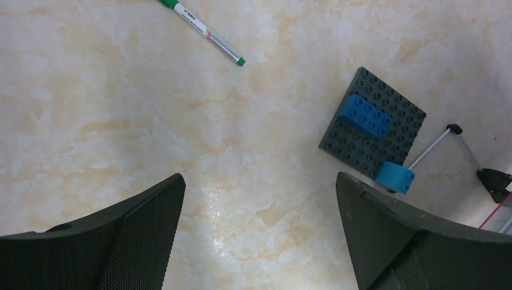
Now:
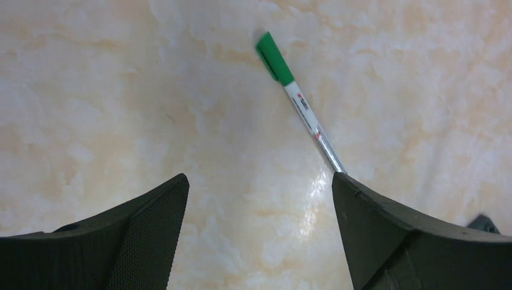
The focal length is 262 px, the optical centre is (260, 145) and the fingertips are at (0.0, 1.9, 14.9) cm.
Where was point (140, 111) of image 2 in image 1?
[78, 52]
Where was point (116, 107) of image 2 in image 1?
[59, 54]
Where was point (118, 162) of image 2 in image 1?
[72, 93]
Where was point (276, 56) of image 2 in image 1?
out of view
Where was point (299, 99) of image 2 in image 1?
[186, 13]
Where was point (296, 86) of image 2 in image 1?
[182, 6]
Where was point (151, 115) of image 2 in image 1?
[86, 53]
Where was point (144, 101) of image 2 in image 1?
[78, 44]
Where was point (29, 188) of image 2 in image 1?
[10, 129]
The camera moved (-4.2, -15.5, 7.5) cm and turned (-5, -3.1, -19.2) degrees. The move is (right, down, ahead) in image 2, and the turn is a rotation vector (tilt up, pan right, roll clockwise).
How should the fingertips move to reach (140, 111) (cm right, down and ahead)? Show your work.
Match in image 1: (78, 52)
Lens distortion: small
Without the rotation = (78, 52) rotated by (5, 3.1, 19.2) degrees = (135, -25)
Parallax in y = -25 - 111 = -136 px
Pixels from centre = -25 - 145 = -170 px
Depth = (focal length * move down - pixels from centre * move ahead) / parallax = (262 * (-15.5) - (-170) * 7.5) / (-136) = (-4061 - (-1275)) / (-136) = -2786 / (-136) = 20.5 cm
Right of the camera = (x - centre x) * depth / focal length = (140 - 260) * 20.5 / 262 = -9.4 cm
Down from the camera = (y - centre y) * depth / focal length = (111 - 145) * 20.5 / 262 = -2.7 cm
From the fingertips = (right, down, depth) - fingertips = (-9.4, -2.7, 20.5) - (0.0, 1.9, 14.9) = (-9.4, -4.6, 5.6) cm
Would closing now pinch that exact spot? no
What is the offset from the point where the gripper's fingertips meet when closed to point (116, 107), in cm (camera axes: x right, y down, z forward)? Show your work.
Match in image 1: (59, 54)
Lens distortion: small
Without the rotation = (59, 54) rotated by (5, 3.1, 19.2) degrees = (117, -29)
Parallax in y = -29 - 107 = -136 px
Pixels from centre = -29 - 145 = -174 px
Depth = (focal length * move down - pixels from centre * move ahead) / parallax = (262 * (-15.5) - (-174) * 7.5) / (-136) = (-4061 - (-1305)) / (-136) = -2756 / (-136) = 20.3 cm
Right of the camera = (x - centre x) * depth / focal length = (116 - 260) * 20.3 / 262 = -11.2 cm
Down from the camera = (y - centre y) * depth / focal length = (107 - 145) * 20.3 / 262 = -2.9 cm
From the fingertips = (right, down, depth) - fingertips = (-11.2, -2.9, 20.3) - (0.0, 1.9, 14.9) = (-11.2, -4.8, 5.4) cm
Would closing now pinch that exact spot? no
